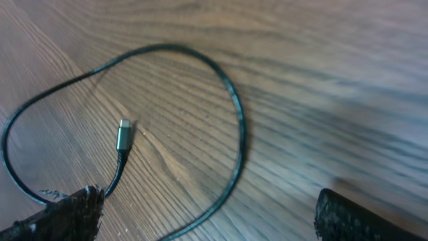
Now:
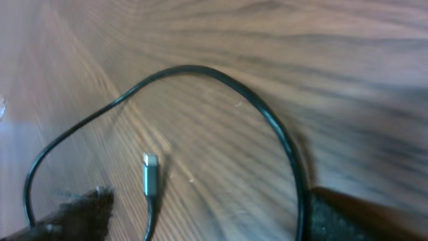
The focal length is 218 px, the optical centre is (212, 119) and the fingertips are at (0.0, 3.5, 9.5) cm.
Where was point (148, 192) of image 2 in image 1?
[119, 148]
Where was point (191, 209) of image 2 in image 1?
[149, 161]
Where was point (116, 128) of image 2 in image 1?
[83, 104]
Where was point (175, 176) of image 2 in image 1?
[137, 137]
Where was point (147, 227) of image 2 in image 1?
[115, 175]
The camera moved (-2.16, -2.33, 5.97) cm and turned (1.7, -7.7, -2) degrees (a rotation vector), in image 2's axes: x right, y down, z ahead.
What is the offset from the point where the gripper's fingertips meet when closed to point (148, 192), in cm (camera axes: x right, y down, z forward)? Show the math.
Same point in image 1: (119, 148)
Lens distortion: small
With the camera's turn undone = (119, 148) rotated by (-1.7, 7.7, 2) degrees = (151, 150)
Shift in y = 150 - 192 = -42 px
Pixels from centre = 150 - 119 = 31 px
Depth = (focal length * move down - pixels from centre * move ahead) / shift = (218 * (-2.33) - 31 * 5.97) / (-42) = (-507.94 - 185.07) / (-42) = -693.01 / (-42) = 16.5 cm
Right of the camera = (x - centre x) * depth / focal length = (148 - 212) * 16.5 / 218 = -4.8 cm
Down from the camera = (y - centre y) * depth / focal length = (192 - 119) * 16.5 / 218 = 5.5 cm
Offset = (right, down, depth) - fingertips = (-4.8, 5.5, 16.5) - (0.0, 3.5, 9.5) = (-4.8, 2.0, 7.0) cm
Is that point where the fingertips would close? no
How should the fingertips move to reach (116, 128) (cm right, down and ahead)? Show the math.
Same point in image 1: (83, 104)
Lens distortion: small
With the camera's turn undone = (83, 104) rotated by (-1.7, 7.7, 2) degrees = (120, 108)
Shift in y = 108 - 128 = -20 px
Pixels from centre = 108 - 119 = -11 px
Depth = (focal length * move down - pixels from centre * move ahead) / shift = (218 * (-2.33) - (-11) * 5.97) / (-20) = (-507.94 - (-65.67)) / (-20) = -442.27 / (-20) = 22.1 cm
Right of the camera = (x - centre x) * depth / focal length = (116 - 212) * 22.1 / 218 = -9.7 cm
Down from the camera = (y - centre y) * depth / focal length = (128 - 119) * 22.1 / 218 = 0.9 cm
Offset = (right, down, depth) - fingertips = (-9.7, 0.9, 22.1) - (0.0, 3.5, 9.5) = (-9.7, -2.6, 12.6) cm
Is that point where the fingertips would close? no
